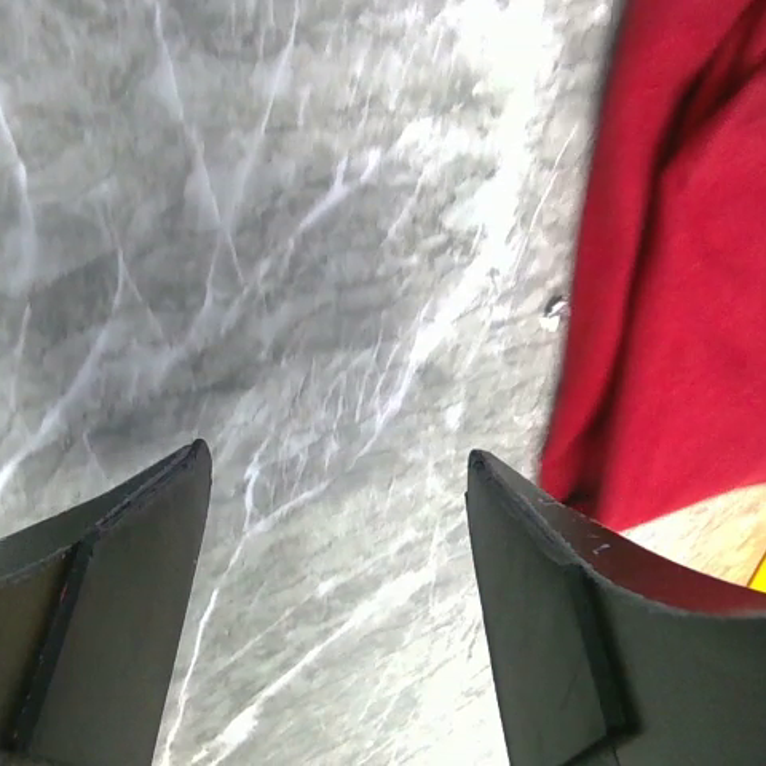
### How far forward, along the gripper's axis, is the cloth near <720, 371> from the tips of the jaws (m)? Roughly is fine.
0.09

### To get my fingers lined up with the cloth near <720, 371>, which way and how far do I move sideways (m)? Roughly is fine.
right by 0.15

